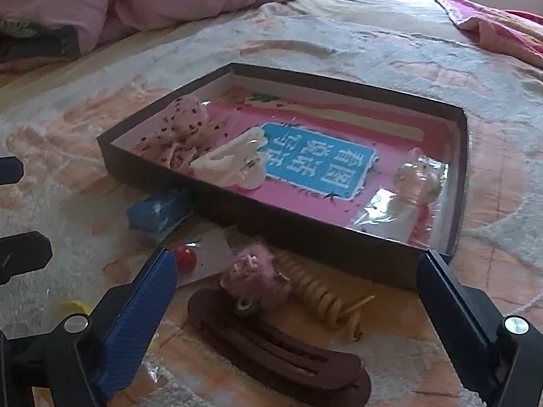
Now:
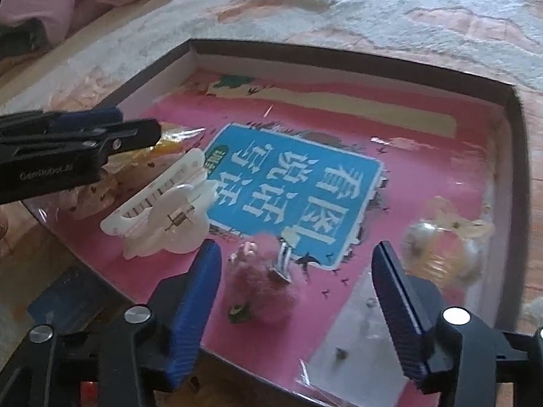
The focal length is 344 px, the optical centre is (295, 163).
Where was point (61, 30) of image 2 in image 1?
[91, 42]
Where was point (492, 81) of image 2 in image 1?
[451, 106]
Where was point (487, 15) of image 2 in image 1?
[453, 68]
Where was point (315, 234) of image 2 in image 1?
[336, 183]
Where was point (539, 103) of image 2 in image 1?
[484, 127]
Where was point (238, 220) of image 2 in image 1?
[284, 174]
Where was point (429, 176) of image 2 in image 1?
[405, 159]
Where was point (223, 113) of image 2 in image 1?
[260, 116]
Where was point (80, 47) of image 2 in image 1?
[113, 59]
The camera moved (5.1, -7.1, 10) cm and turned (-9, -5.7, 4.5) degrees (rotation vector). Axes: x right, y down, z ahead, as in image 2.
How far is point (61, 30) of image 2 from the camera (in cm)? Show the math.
Same point in image 1: (91, 42)
Lens distortion: too large to triangulate
Depth ≈ 53.0 cm
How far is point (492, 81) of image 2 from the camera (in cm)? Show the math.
Same point in image 1: (451, 106)
Lens distortion: too large to triangulate
Depth ≈ 21.3 cm
